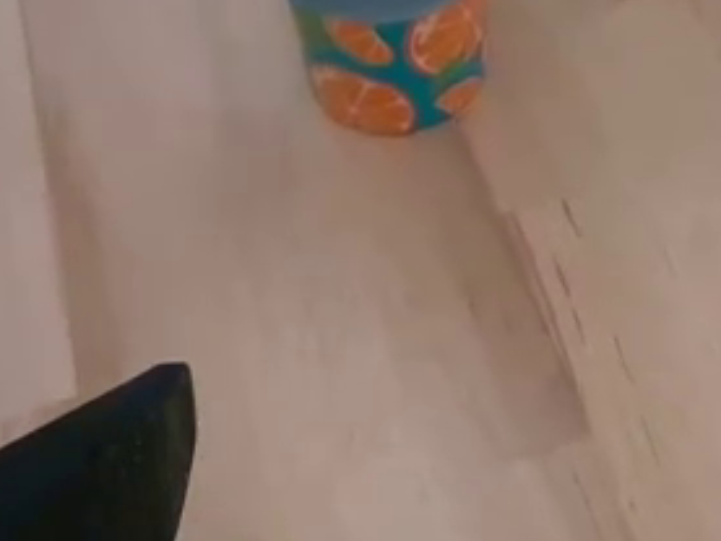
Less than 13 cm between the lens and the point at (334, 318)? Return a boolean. false
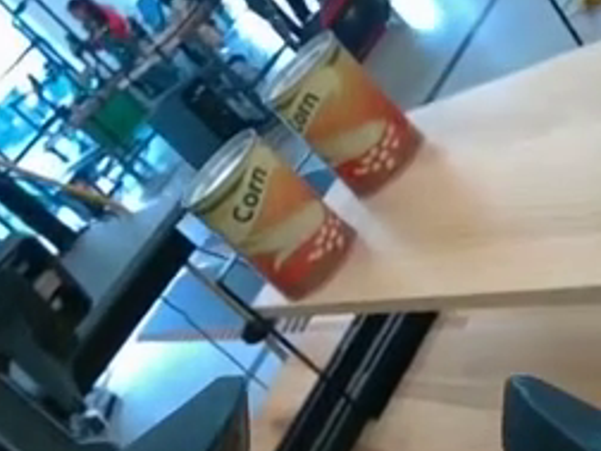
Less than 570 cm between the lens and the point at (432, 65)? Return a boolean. true
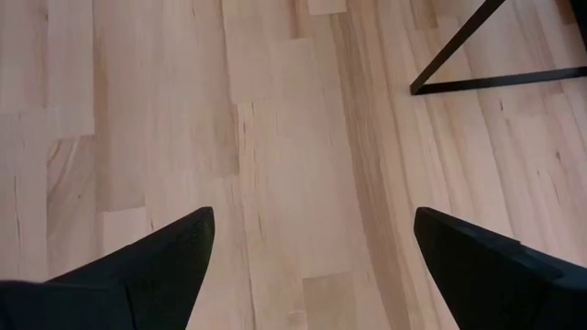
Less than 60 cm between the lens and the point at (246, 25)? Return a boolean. true
